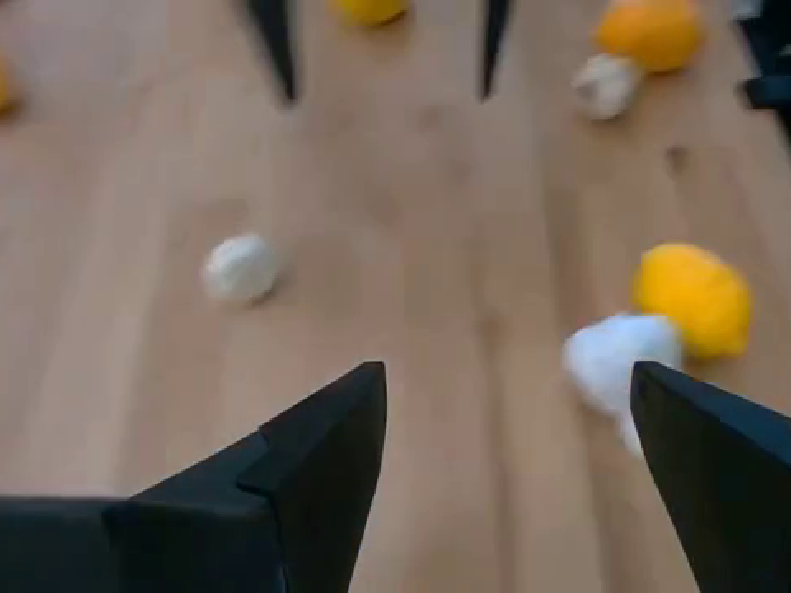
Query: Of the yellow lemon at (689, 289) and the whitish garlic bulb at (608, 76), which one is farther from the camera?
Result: whitish garlic bulb
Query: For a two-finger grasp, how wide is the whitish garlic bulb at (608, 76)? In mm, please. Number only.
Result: 41
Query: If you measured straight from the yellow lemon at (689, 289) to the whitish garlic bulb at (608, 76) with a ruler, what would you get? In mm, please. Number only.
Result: 165
